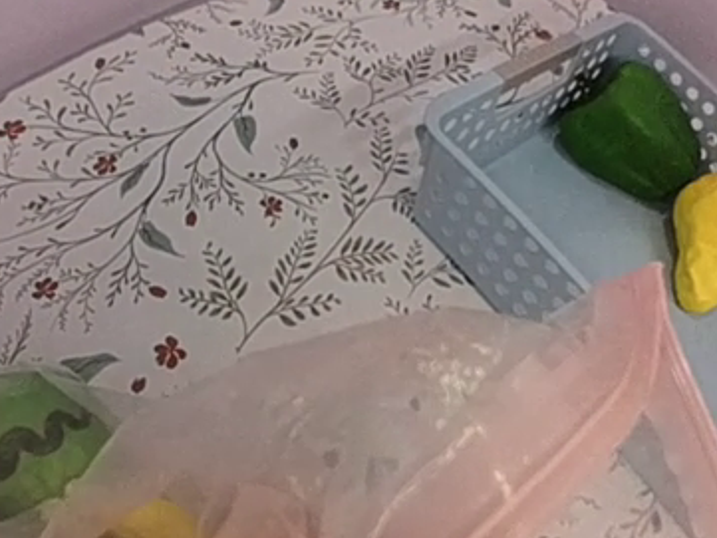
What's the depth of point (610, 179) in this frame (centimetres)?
43.0cm
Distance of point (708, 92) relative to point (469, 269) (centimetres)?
20.8cm
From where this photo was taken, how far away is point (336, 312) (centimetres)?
36.5cm
